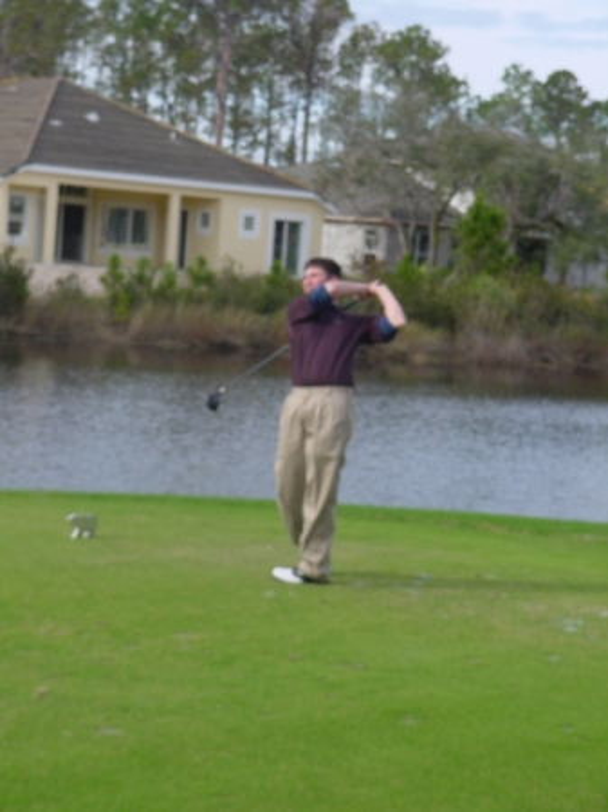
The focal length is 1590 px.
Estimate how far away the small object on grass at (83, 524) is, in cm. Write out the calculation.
Edge pixels: (64, 518), (97, 518)
Real span ≈ 20.8 cm
Span in pixels = 97 − 64 = 33 px
Depth = focal length × real span / span in pixels = 1590 × 20.8 / 33 = 1002.2 cm
